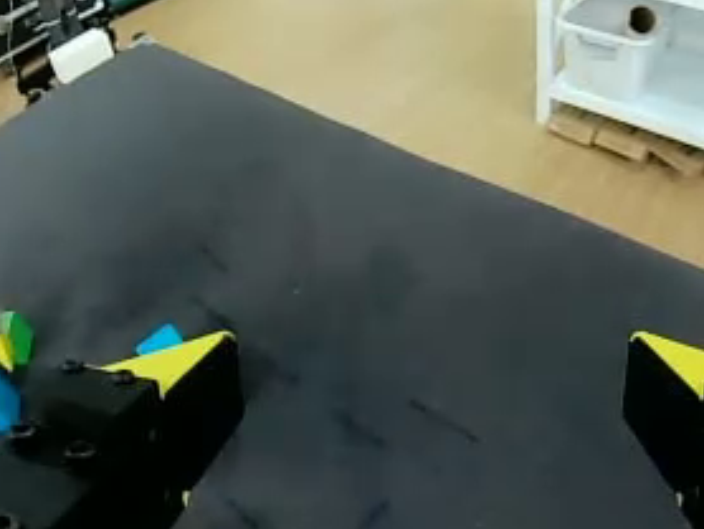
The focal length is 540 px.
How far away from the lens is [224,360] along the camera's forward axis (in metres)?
0.110

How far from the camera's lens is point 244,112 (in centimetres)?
56.0

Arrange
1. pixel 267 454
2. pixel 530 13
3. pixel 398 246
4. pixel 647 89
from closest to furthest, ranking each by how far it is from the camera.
pixel 267 454, pixel 398 246, pixel 647 89, pixel 530 13

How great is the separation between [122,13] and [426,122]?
2592 mm

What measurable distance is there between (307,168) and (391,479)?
0.287 m

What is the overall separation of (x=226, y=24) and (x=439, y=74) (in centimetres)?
138.5

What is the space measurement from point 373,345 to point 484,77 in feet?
5.750

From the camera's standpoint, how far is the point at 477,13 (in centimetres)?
222.4

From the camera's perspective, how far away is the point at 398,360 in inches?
12.73

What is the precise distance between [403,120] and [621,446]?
1.629 metres

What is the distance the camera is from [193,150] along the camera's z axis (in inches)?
20.72

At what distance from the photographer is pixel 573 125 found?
4.906 ft

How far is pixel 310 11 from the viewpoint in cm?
254.2

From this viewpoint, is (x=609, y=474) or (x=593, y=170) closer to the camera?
(x=609, y=474)

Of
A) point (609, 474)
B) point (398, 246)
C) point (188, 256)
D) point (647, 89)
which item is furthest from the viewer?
point (647, 89)

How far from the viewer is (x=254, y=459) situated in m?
0.296

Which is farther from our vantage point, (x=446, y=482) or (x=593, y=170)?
(x=593, y=170)

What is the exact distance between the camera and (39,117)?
0.666 metres

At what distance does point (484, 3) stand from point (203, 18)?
158.9 cm

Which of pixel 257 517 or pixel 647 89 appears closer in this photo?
pixel 257 517

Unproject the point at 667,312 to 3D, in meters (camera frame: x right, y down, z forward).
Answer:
(0.194, 0.038, 0.296)

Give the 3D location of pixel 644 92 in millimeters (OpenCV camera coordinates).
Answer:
(844, -482, 1328)

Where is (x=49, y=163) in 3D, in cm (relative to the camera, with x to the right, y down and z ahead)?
(-37.5, -10.1, 57.4)
